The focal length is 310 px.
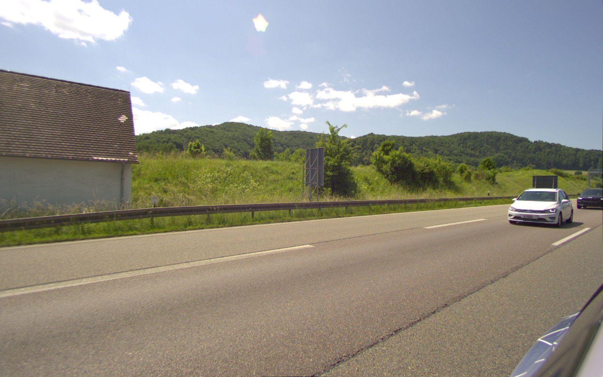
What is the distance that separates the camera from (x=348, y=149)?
81.2ft

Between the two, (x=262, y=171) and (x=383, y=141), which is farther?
(x=383, y=141)

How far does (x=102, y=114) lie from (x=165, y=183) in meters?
8.77

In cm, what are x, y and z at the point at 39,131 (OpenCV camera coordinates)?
(-1180, -236, 1427)

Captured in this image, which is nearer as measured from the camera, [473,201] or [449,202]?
[449,202]

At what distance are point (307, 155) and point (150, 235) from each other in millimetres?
10051

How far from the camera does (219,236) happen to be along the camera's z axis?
9351 mm

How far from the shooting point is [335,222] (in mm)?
13053

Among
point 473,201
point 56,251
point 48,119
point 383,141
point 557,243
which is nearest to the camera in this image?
point 56,251

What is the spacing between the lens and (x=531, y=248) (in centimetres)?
760

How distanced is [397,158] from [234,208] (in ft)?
73.2

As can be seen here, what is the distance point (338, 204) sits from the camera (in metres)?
16.4

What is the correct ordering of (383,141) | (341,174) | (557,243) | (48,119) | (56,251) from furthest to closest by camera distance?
1. (383,141)
2. (341,174)
3. (48,119)
4. (557,243)
5. (56,251)

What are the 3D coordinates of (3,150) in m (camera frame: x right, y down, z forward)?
(-12.16, -1.35, 12.89)

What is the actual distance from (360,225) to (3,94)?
1737cm

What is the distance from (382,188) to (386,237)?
19.6 m

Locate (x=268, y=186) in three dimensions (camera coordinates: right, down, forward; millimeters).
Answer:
(-2319, 152, 25250)

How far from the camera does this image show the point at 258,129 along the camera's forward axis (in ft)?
115

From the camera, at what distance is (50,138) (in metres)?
14.2

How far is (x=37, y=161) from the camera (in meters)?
13.8

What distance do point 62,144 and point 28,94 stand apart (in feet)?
11.9

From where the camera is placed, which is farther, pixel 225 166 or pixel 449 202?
pixel 225 166

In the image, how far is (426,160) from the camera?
3431 cm
